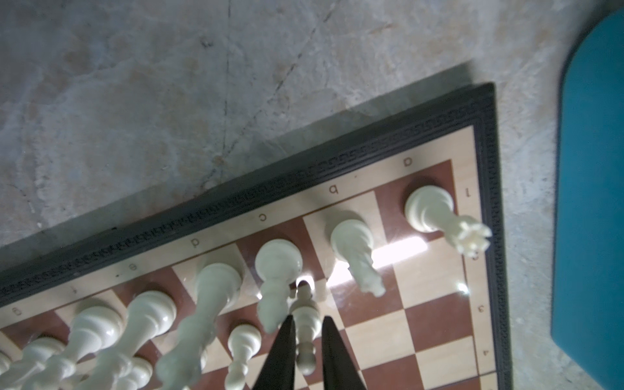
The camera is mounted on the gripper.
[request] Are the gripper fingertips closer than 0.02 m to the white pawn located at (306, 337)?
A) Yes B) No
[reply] A)
